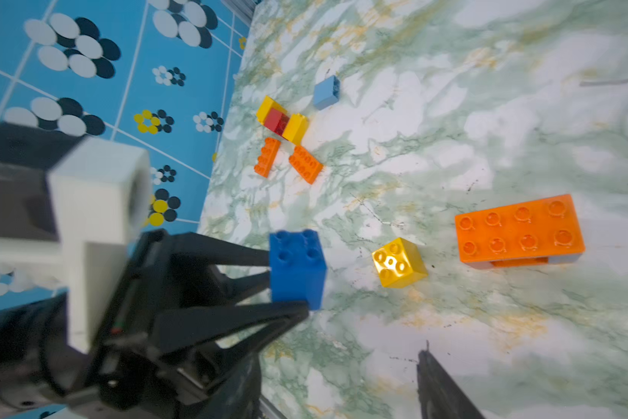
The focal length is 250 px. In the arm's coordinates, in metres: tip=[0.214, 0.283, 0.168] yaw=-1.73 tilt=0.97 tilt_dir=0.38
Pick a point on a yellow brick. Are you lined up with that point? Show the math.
Yellow brick: pixel (398, 262)
Spot straight below the gripper: (452, 339)
Gap right in the picture ≈ -0.028 m
Gap up in the picture ≈ 0.059 m
Picture right, in the arm's axes = (cos(yaw), sin(yaw)) = (cos(-1.73), sin(-1.73)) = (-0.159, -0.987)
Picture up, in the arm's axes = (-sin(yaw), cos(yaw)) = (0.987, -0.159)
Move = gap right × picture right + gap up × picture up = -0.028 × (-0.159, -0.987) + 0.059 × (0.987, -0.159) = (0.063, 0.018) m
Goal = tip + move = (0.214, 0.283) + (0.063, 0.018) = (0.277, 0.301) m
Distance to move = √(0.063² + 0.018²) = 0.066 m
Lined up (within 0.02 m)? 0.066 ≥ 0.02, so no
